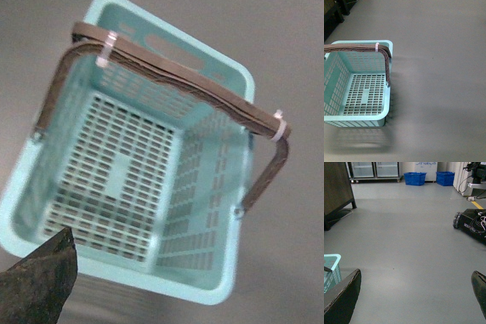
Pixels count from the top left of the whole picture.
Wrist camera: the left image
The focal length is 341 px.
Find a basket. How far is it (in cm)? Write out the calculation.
Position in the image: (229, 270)
Edges: (39, 114), (252, 205)
Size in the image = √((252 − 39)² + (205 − 114)²) = 232 px
Actual size ≈ 28.0 cm
Distance from the camera = focal length × actual size / size in the image = 341 × 28.0 / 232 = 41.2 cm
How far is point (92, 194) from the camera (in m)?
0.565
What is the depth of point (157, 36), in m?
0.510
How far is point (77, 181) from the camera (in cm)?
56.0
